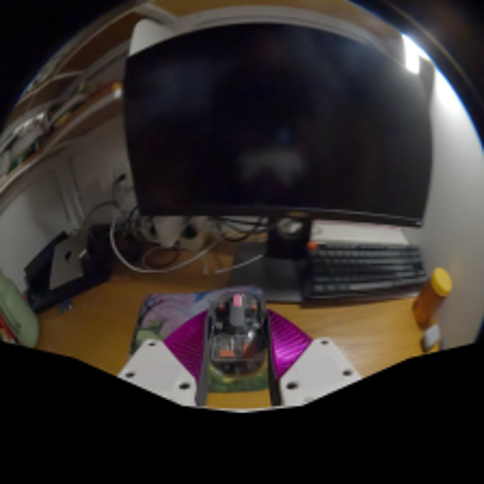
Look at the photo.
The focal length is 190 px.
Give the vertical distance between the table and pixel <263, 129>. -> 30.8 centimeters
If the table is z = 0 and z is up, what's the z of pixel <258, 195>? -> 21.2 centimeters
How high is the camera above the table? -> 32.0 centimeters
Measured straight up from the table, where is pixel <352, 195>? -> 22.1 centimeters
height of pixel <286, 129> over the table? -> 30.9 centimeters
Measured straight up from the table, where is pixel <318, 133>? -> 30.8 centimeters
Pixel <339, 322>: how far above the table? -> 0.0 centimeters
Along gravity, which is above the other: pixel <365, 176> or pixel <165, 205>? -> Pixel <365, 176>
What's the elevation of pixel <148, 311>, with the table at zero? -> 0.0 centimeters
